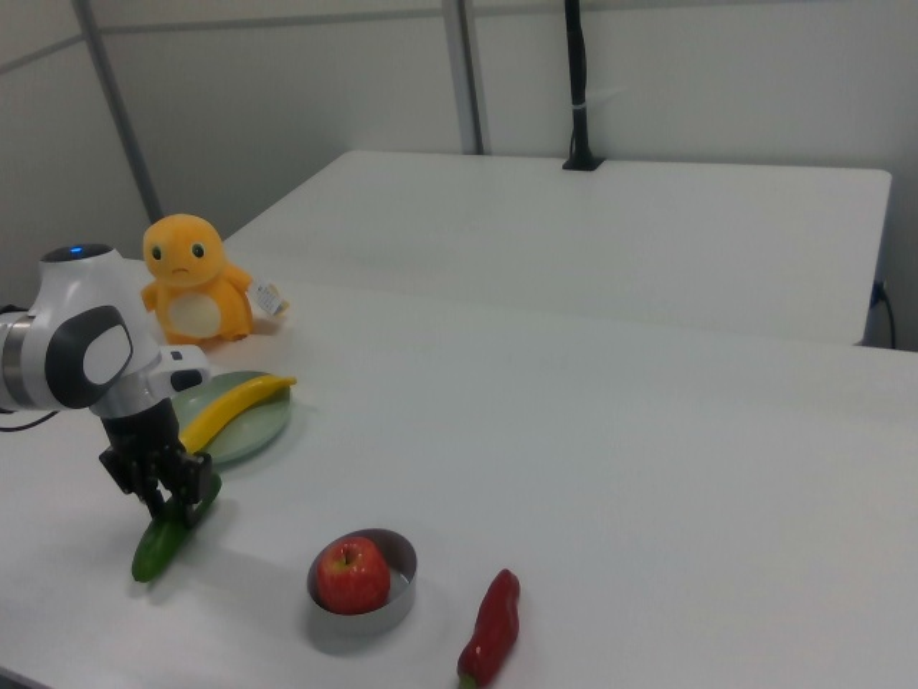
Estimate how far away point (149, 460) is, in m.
0.993
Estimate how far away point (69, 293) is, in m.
0.832
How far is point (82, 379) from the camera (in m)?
0.810
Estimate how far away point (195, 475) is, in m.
0.980
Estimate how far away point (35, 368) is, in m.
0.791
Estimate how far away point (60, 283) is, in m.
0.836
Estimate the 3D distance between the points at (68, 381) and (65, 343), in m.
0.034
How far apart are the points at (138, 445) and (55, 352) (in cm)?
19.1
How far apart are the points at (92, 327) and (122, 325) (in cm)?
4.0
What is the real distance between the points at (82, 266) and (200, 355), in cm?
17.2
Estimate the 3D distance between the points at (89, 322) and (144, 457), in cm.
22.6
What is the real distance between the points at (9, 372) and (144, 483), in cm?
26.0
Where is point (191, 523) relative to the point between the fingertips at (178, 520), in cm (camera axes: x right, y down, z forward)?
2.2, -0.1, -2.0
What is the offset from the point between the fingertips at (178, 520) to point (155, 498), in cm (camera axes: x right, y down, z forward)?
-2.5, -2.7, -0.8
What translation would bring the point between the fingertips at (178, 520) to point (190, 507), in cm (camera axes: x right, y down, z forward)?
2.4, -2.2, -3.2
